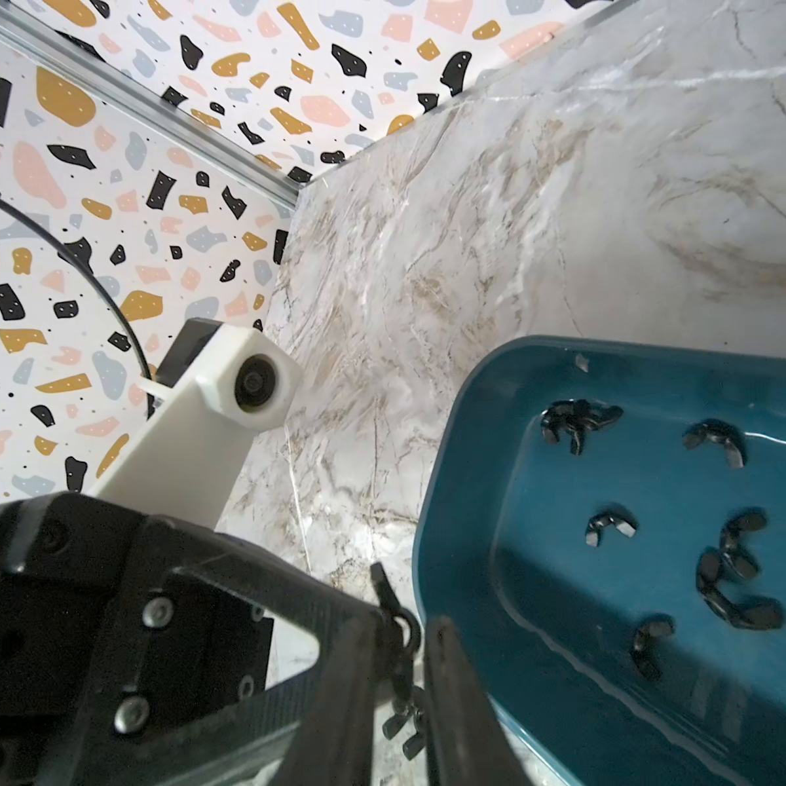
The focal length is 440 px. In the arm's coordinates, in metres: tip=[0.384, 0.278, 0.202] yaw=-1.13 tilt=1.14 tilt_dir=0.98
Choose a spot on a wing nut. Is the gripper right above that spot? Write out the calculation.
Wing nut: at (403, 680)
Where the gripper would land: (692, 626)
Offset right in the image ≈ -0.002 m
Offset up in the image ≈ -0.007 m
Image right, in the arm's axes = (cos(yaw), sin(yaw)) = (cos(-1.13), sin(-1.13)) = (0.427, -0.904)
Image up, in the arm's axes = (-sin(yaw), cos(yaw)) = (0.904, 0.427)
Move = offset right · image right + offset up · image up = -0.002 · (0.427, -0.904) + (-0.007) · (0.904, 0.427) = (-0.007, -0.001) m
Target = tip + move = (0.384, 0.278) + (-0.007, -0.001) = (0.377, 0.277) m
Distance to move = √((-0.007)² + (-0.001)²) = 0.007 m
Lined up (within 0.02 m)? 0.007 < 0.02, so yes
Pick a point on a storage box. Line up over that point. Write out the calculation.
Storage box: at (434, 518)
Where the gripper would land: (692, 626)
Offset right in the image ≈ -0.104 m
Offset up in the image ≈ 0.050 m
Image right, in the arm's axes = (cos(yaw), sin(yaw)) = (cos(-1.13), sin(-1.13)) = (0.427, -0.904)
Image up, in the arm's axes = (-sin(yaw), cos(yaw)) = (0.904, 0.427)
Move = offset right · image right + offset up · image up = -0.104 · (0.427, -0.904) + 0.050 · (0.904, 0.427) = (0.001, 0.115) m
Target = tip + move = (0.384, 0.278) + (0.001, 0.115) = (0.385, 0.393) m
Distance to move = √(0.001² + 0.115²) = 0.115 m
Lined up to begin with (within 0.02 m)? 0.115 ≥ 0.02, so no
